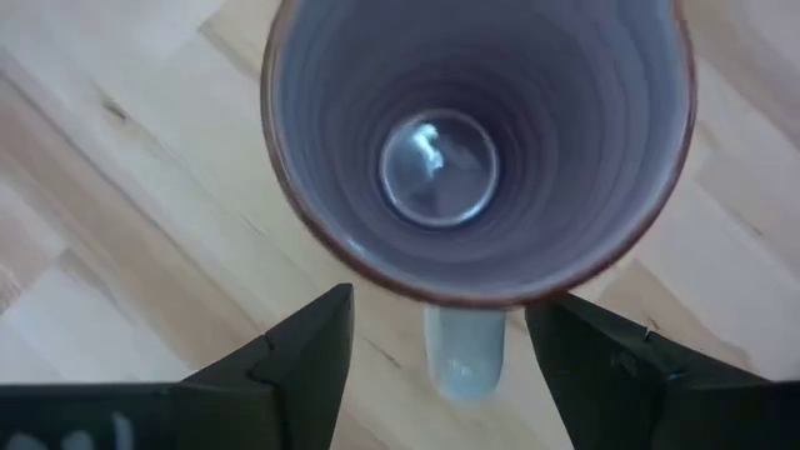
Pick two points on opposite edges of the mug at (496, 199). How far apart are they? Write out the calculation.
True size ≈ 7.4 cm
Endpoints: (288, 199), (666, 199)
Size in the image = 666 − 288 = 378 px
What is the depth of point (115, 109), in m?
0.18
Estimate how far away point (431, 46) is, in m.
0.12
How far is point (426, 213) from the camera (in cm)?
16.8
